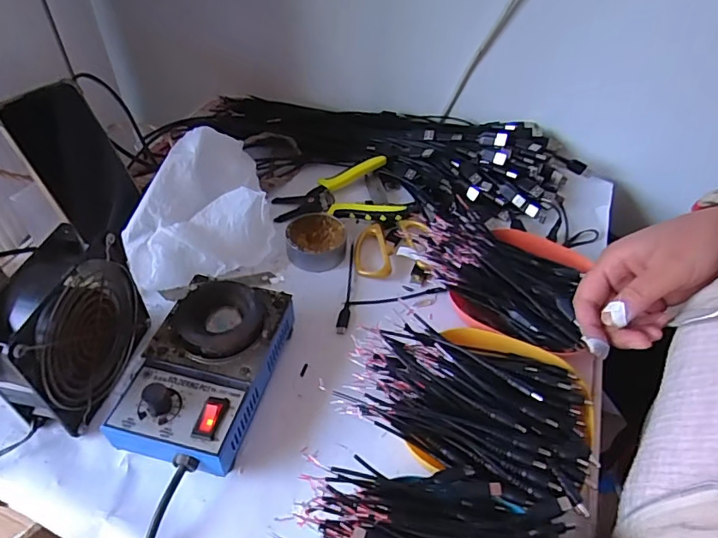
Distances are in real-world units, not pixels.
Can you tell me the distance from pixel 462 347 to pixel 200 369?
0.209 meters

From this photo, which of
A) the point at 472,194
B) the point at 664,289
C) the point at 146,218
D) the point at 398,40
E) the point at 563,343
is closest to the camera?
the point at 664,289

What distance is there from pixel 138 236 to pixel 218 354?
157 millimetres

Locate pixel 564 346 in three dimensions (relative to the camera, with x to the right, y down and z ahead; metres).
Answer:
(0.175, 0.066, 0.420)

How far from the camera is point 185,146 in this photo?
48.8cm

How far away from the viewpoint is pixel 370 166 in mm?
609

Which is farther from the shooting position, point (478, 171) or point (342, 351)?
point (478, 171)

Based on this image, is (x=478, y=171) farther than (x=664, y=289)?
Yes

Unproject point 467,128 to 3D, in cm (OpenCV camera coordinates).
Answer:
(14.2, -18.4, 64.5)

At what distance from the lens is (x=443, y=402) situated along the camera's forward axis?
0.362m

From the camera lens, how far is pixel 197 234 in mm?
479

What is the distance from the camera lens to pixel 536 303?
1.431 ft

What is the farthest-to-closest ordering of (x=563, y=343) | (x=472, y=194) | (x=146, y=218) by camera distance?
(x=472, y=194)
(x=146, y=218)
(x=563, y=343)

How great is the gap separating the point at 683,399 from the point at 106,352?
419 mm

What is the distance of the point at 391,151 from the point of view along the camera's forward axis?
62.4cm

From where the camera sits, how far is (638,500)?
0.301 metres

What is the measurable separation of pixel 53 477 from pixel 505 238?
1.443 feet

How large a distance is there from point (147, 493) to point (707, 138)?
0.738 meters

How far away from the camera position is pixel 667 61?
0.575 metres

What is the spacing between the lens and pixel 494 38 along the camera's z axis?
60.6cm

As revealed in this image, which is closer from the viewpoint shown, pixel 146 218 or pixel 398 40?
pixel 146 218

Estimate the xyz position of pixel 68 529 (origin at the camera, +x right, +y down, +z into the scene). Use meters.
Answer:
(-0.198, 0.178, 0.336)

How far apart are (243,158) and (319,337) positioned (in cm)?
21.8
